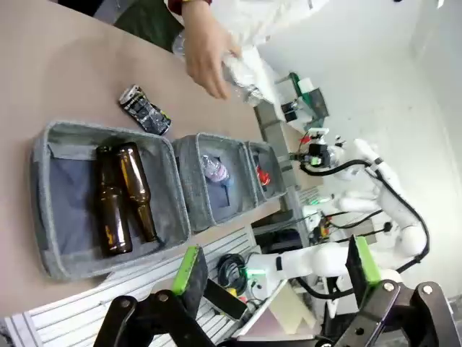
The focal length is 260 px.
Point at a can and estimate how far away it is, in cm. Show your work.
Location: (133, 100)
Edge pixels: (136, 120), (152, 104)
Size in pixels = √((152 − 136)² + (120 − 104)²) = 23 px
True size ≈ 5.1 cm
Distance from the camera = focal length × true size / size in pixels = 260 × 5.1 / 23 = 57.7 cm
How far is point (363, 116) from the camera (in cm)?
329.1
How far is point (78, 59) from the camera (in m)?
0.450
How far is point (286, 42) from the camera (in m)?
2.786
